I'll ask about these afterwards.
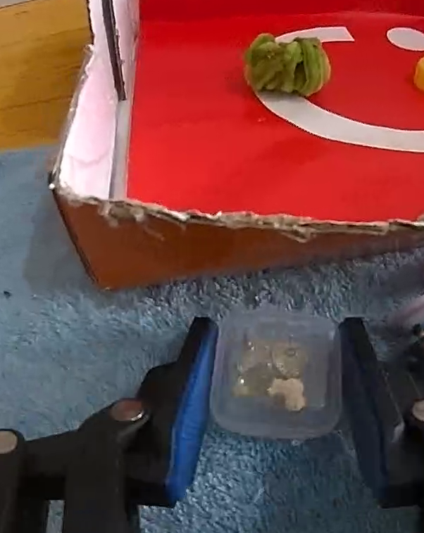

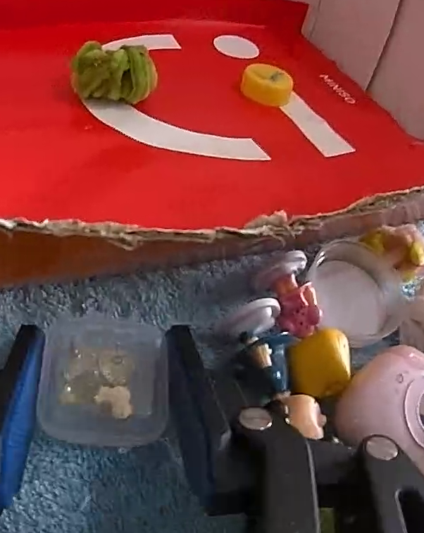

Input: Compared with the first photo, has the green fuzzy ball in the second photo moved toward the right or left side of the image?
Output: Left
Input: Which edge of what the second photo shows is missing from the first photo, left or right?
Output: Right
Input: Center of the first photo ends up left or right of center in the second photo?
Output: Left
